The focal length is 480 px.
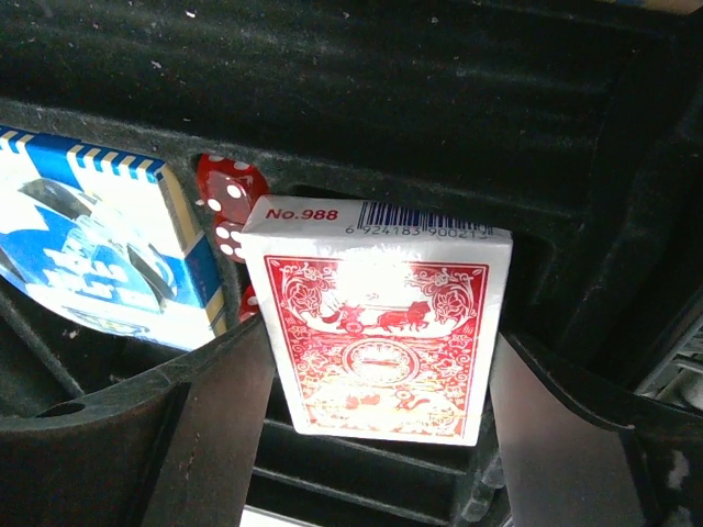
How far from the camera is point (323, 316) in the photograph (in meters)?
0.129

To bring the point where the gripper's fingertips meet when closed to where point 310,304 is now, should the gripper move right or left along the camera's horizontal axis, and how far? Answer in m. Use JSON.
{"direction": "left", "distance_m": 0.020}

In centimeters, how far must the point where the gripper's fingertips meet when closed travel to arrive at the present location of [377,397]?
2.4

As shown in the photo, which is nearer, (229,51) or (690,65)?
(690,65)

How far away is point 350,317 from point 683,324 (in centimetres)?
7.7

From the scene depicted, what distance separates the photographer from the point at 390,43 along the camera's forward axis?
0.332 feet

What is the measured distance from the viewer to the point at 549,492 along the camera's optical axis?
83mm

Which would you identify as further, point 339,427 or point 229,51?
point 339,427

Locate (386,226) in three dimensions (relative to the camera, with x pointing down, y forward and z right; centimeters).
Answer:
(-0.9, 11.3, 0.8)

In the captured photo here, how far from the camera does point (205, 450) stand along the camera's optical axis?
98mm

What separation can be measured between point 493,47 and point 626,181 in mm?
38

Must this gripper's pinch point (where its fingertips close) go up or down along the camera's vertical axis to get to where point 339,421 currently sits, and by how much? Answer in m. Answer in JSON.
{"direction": "down", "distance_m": 0.035}

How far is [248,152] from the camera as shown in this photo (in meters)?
0.117

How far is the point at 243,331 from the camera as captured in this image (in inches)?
4.96

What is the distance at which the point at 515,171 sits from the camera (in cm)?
10.7

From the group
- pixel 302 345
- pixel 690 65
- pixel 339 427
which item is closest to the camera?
pixel 690 65

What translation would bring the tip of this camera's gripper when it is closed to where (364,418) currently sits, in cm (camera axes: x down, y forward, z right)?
(3.3, 0.9, -0.5)

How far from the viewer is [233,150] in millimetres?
118

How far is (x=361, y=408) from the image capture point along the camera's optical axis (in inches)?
6.07

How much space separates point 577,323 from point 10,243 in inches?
6.66

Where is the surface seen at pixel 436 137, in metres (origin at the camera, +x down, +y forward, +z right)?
(-0.029, 0.110, 0.020)

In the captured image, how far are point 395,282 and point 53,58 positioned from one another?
10.5cm

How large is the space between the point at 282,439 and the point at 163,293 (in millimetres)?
131

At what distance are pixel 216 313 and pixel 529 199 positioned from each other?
118 millimetres

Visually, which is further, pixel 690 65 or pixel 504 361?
pixel 504 361

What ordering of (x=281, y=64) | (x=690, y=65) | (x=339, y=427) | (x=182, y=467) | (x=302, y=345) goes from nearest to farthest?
(x=690, y=65) < (x=182, y=467) < (x=281, y=64) < (x=302, y=345) < (x=339, y=427)

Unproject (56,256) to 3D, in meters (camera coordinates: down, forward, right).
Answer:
(-0.002, 0.160, -0.093)
